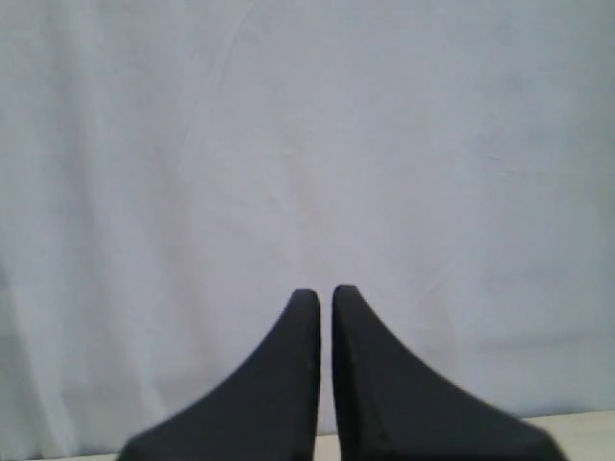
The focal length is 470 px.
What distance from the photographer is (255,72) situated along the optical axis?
0.683 metres

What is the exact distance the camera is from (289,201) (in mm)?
699

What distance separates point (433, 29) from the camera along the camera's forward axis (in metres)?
0.656

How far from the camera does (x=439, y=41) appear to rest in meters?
0.657

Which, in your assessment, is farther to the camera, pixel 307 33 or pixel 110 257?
pixel 110 257

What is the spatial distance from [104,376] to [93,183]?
0.309 metres

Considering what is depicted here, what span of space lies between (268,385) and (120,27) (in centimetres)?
73.6

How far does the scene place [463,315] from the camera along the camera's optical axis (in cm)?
69.3

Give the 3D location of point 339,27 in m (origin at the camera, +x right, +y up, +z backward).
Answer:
(0.047, 0.257, -0.666)

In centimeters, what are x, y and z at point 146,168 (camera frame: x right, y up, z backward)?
(-24.0, 6.3, -71.5)

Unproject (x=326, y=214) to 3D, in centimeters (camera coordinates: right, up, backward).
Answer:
(2.9, -0.6, -69.6)

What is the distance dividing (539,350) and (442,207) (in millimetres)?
249

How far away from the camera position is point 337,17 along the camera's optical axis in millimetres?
665

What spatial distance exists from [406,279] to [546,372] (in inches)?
9.44

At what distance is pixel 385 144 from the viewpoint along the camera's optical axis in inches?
26.67

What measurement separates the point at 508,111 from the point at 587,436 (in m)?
0.448

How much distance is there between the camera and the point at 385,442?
2.11 inches

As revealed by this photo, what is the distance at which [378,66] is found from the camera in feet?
2.189

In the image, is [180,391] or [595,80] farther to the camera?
[180,391]

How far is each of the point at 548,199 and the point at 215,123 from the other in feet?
1.589

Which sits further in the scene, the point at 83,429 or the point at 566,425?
the point at 83,429
